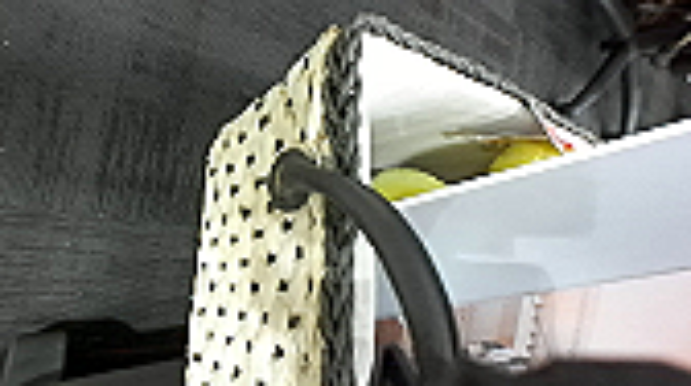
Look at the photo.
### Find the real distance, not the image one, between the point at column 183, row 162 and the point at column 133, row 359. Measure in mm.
Taking depth into account, the point at column 183, row 162 and the point at column 133, row 359 are 295 mm apart.

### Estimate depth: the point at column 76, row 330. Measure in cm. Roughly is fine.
The point at column 76, row 330 lies at roughly 49 cm from the camera.

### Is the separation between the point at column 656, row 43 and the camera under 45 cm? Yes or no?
no

